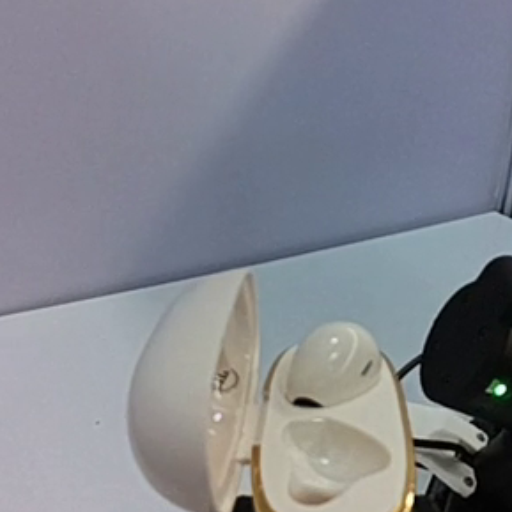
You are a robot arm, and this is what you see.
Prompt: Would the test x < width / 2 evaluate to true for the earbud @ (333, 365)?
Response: No.

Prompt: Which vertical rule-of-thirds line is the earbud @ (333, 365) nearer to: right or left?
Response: Right.

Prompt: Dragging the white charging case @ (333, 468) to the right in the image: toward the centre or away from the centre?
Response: Away from the centre.

